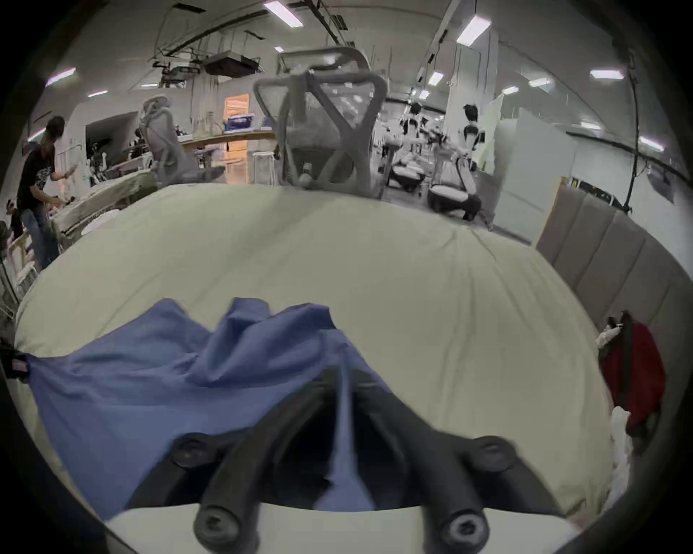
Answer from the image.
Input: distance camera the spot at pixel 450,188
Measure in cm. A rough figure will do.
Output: About 228 cm from the camera.
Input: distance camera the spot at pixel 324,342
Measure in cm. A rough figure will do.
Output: About 20 cm from the camera.
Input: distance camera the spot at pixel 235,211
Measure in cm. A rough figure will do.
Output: About 53 cm from the camera.
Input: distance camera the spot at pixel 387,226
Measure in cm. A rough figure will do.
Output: About 56 cm from the camera.
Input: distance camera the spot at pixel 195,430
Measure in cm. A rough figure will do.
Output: About 11 cm from the camera.
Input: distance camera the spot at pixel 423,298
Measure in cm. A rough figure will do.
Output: About 33 cm from the camera.
